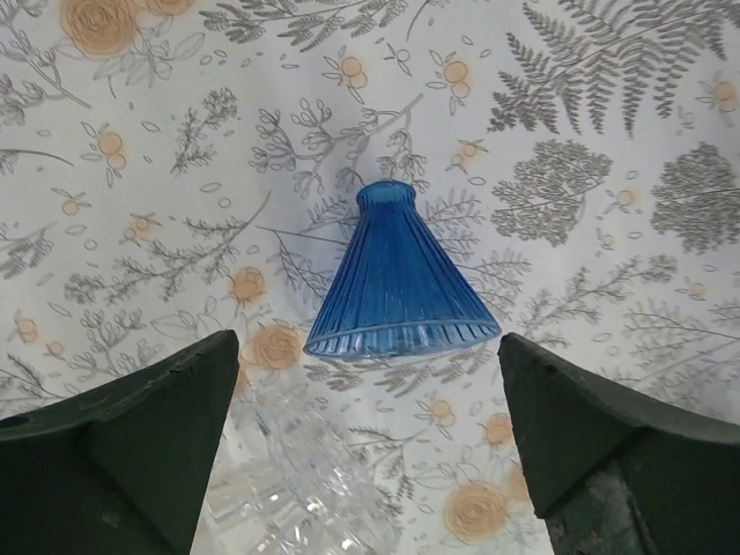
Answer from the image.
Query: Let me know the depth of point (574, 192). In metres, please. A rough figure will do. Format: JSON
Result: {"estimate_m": 0.26}
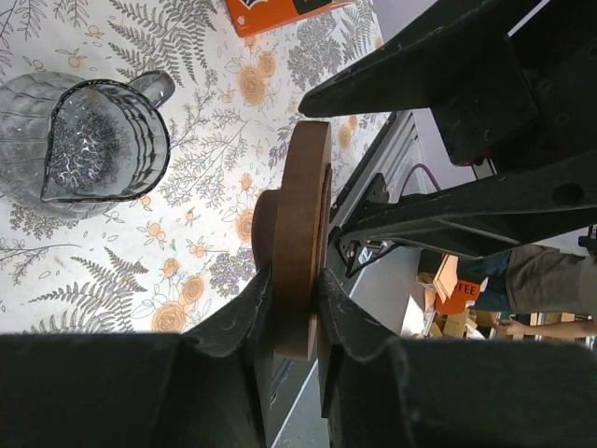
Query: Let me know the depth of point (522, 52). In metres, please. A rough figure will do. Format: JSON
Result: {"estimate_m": 0.16}
